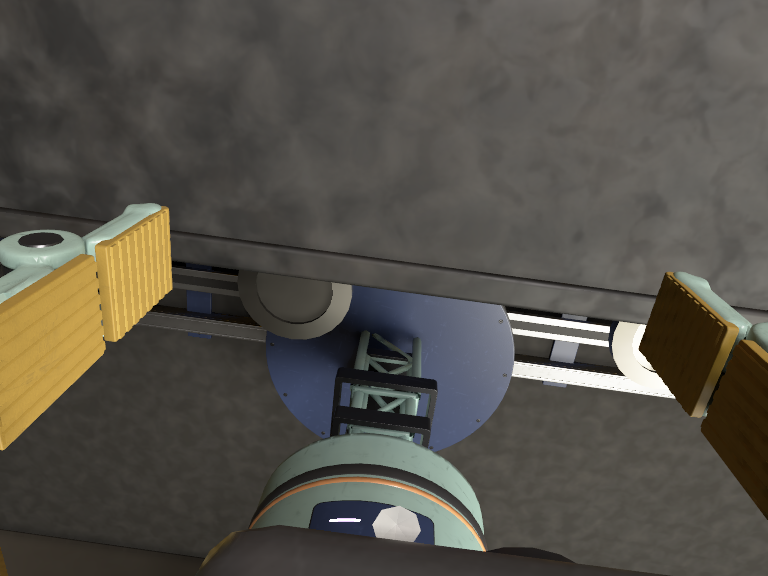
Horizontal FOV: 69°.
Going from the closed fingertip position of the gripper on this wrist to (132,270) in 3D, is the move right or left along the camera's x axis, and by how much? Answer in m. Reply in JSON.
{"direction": "left", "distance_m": 0.089}

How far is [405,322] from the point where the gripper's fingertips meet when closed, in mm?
865

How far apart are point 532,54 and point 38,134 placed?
1.241 feet

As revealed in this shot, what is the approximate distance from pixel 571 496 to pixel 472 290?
4.277 feet

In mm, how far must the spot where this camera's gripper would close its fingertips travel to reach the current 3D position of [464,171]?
243

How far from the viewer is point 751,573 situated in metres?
1.61

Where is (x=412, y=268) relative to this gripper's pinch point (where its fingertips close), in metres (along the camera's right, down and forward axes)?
(0.013, -0.013, 0.251)

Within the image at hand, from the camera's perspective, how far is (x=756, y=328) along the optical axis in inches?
6.28

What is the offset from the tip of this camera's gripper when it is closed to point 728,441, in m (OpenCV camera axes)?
(0.085, 0.046, -0.051)

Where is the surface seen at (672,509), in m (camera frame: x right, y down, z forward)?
(0.794, 0.609, 1.539)

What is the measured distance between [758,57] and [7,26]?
530 millimetres

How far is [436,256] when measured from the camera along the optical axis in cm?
45.6

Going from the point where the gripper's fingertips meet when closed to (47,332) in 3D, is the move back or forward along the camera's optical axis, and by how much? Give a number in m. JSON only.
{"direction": "back", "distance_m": 0.067}

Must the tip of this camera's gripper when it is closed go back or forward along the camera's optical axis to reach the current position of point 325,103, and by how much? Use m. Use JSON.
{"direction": "forward", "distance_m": 0.208}

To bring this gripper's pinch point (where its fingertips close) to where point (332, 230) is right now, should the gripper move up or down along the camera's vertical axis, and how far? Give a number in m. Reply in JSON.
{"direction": "up", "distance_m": 0.043}

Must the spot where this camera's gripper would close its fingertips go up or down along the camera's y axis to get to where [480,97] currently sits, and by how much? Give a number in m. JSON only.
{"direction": "up", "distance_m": 0.134}

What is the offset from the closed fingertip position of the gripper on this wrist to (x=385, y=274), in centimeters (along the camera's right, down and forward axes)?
(-0.9, -0.8, 25.5)

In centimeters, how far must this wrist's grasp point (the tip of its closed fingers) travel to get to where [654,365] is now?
9.1

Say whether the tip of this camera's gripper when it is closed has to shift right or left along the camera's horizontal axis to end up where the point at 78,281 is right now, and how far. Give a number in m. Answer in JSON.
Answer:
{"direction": "left", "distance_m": 0.090}

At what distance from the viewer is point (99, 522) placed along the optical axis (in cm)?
170.4
